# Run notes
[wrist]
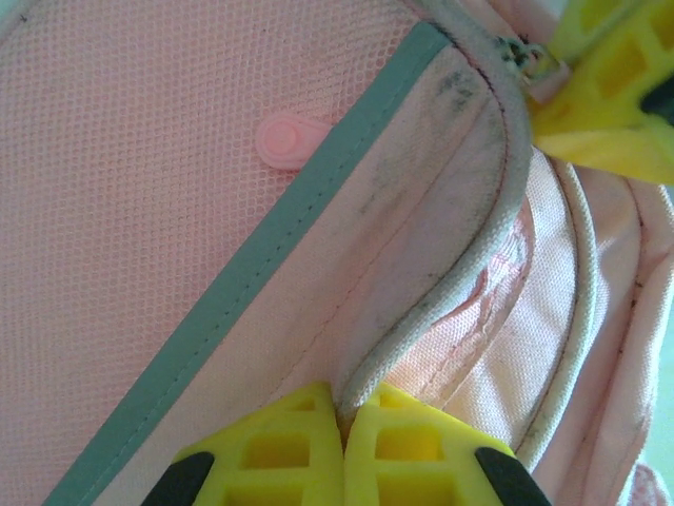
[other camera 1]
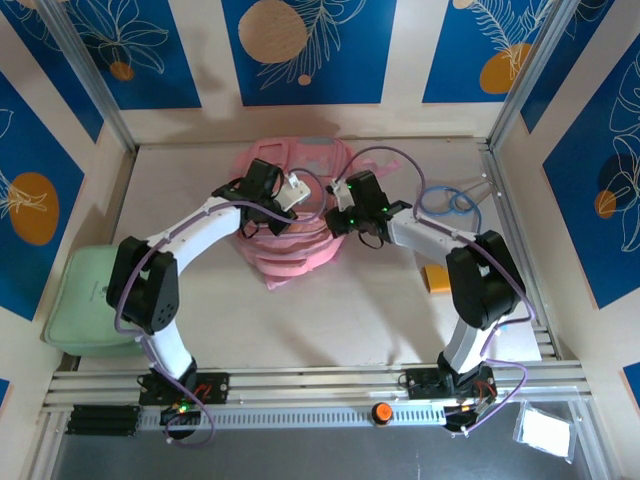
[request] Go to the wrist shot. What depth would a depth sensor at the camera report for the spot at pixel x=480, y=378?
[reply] 0.099m
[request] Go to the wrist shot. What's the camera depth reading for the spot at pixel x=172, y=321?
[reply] 0.101m
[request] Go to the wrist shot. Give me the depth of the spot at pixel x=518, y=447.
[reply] 0.100m
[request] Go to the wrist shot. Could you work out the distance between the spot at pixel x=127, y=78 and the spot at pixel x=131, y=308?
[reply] 0.059m
